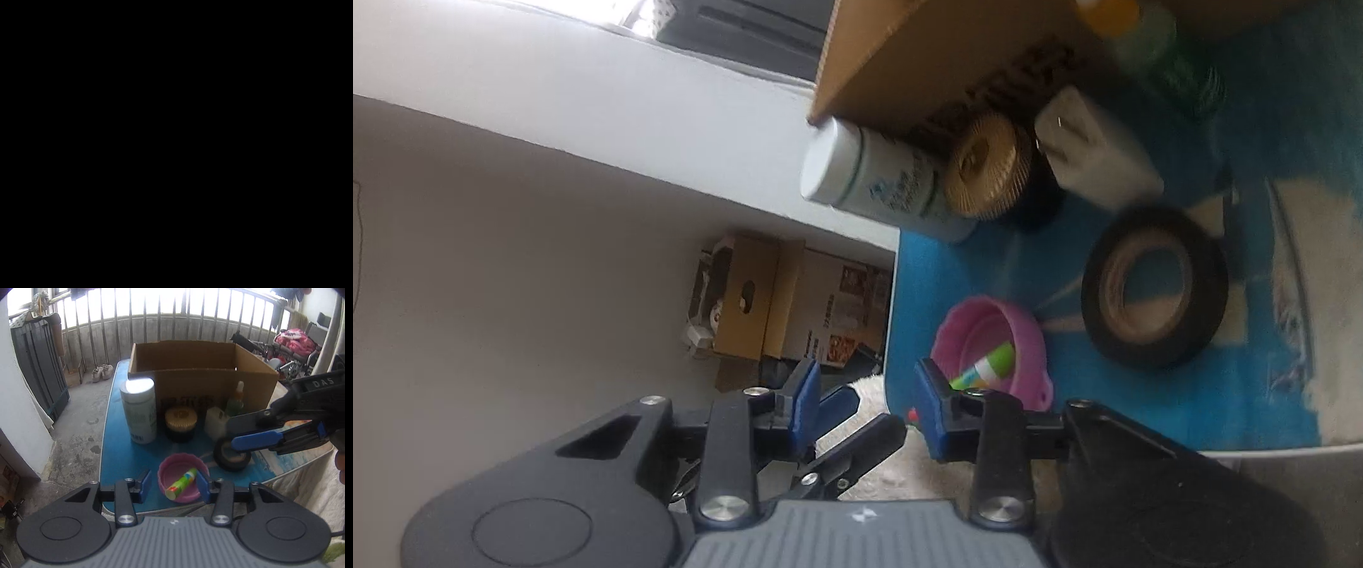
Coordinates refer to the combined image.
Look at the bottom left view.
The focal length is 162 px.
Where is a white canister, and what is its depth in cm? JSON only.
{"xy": [140, 411], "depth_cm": 23.2}
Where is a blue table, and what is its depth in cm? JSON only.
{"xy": [120, 451], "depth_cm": 27.4}
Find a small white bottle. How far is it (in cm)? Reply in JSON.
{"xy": [215, 422], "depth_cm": 28.2}
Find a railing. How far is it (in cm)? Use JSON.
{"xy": [173, 325], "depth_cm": 145.8}
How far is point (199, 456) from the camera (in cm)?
27.2
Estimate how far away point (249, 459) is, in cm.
25.6
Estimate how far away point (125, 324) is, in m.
1.446
